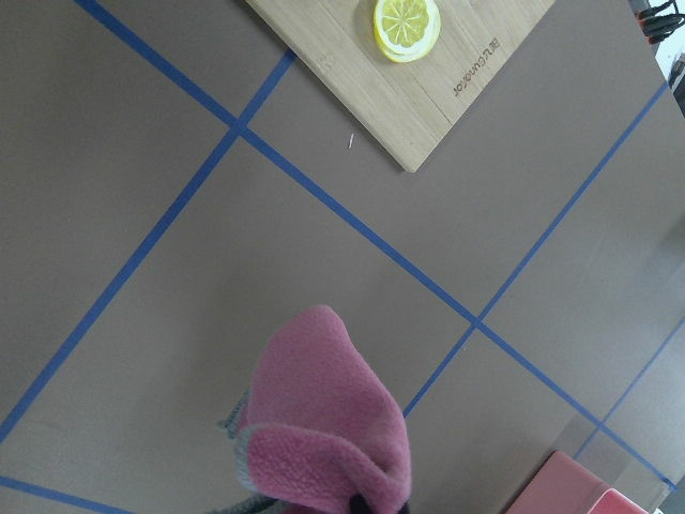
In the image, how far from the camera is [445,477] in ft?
2.393

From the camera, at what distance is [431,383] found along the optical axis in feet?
2.139

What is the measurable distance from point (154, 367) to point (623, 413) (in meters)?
0.802

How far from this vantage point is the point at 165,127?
0.417 m

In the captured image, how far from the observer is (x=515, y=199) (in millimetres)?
604

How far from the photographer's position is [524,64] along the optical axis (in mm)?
544

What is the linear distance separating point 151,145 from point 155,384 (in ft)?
0.764

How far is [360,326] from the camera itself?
1.875ft

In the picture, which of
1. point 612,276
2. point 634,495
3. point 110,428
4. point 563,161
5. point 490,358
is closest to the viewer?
point 110,428

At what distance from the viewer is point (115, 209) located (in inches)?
16.62

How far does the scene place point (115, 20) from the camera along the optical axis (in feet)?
1.237

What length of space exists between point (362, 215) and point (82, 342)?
11.48 inches

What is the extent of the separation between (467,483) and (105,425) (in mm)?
533

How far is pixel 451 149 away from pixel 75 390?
0.445 meters

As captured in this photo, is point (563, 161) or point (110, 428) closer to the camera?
point (110, 428)

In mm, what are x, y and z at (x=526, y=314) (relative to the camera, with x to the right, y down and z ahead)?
(251, 74, 683)

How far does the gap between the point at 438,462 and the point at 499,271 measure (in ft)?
0.957

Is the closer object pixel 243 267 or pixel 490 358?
pixel 243 267

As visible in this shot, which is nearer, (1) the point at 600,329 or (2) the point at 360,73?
(2) the point at 360,73

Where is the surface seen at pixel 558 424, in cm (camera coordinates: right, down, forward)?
(34.8, 26.6, 80.5)

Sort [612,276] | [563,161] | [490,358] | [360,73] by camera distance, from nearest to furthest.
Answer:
1. [360,73]
2. [563,161]
3. [490,358]
4. [612,276]

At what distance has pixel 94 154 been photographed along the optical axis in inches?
15.83

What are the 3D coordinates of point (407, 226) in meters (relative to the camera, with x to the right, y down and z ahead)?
(0.071, -0.037, 0.552)
